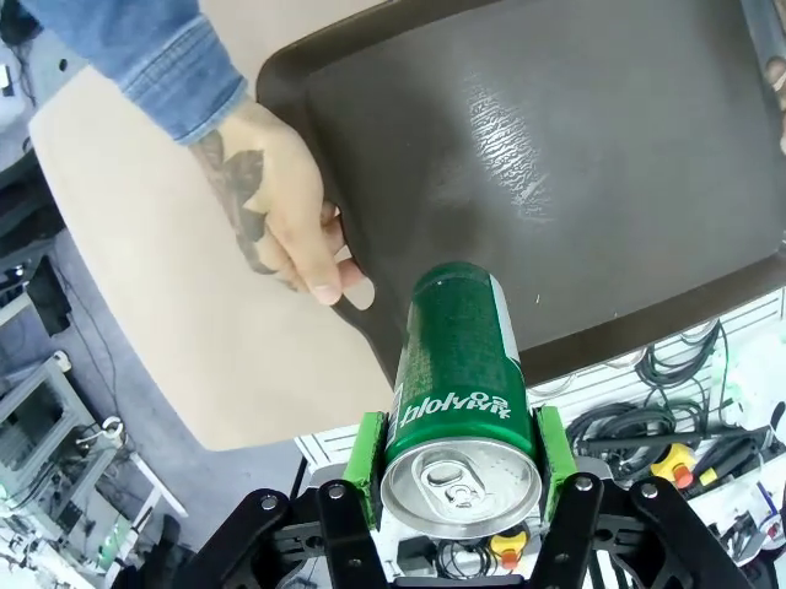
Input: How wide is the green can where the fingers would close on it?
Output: around 4.2 centimeters
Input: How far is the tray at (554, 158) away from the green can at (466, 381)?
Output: around 20.2 centimeters
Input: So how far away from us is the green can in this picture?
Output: around 13.1 centimeters
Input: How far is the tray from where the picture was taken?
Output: around 27.1 centimeters
